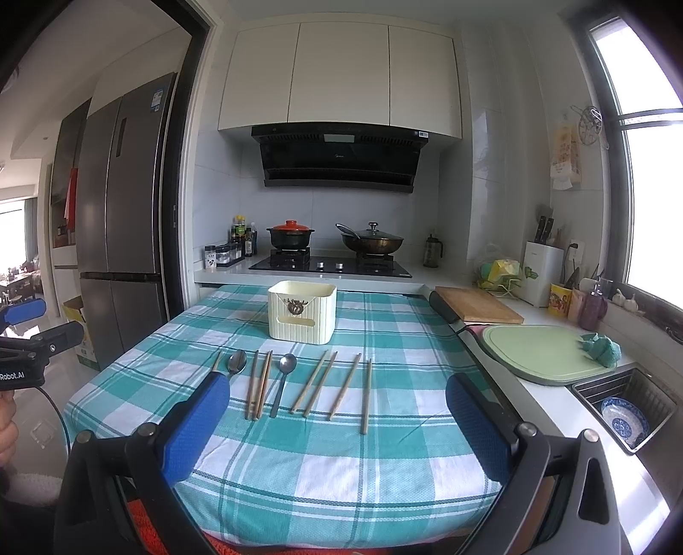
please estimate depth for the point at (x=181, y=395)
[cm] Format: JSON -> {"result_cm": 40.3}
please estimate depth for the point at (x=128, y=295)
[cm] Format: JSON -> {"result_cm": 107.9}
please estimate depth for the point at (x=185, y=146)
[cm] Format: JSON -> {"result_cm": 86.4}
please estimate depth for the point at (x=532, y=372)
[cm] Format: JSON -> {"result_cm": 38.3}
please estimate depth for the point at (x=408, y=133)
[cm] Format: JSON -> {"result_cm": 108.1}
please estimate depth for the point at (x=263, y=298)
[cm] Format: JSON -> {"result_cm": 96.6}
